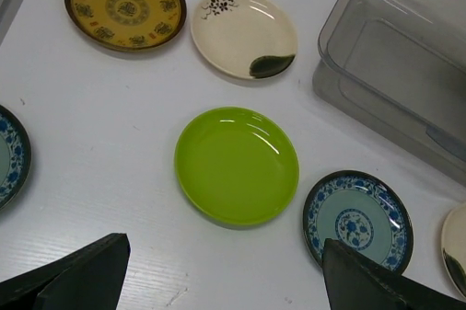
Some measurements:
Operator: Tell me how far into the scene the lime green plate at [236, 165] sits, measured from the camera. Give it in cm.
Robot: 43.8
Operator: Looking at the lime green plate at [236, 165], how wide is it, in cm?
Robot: 15.0
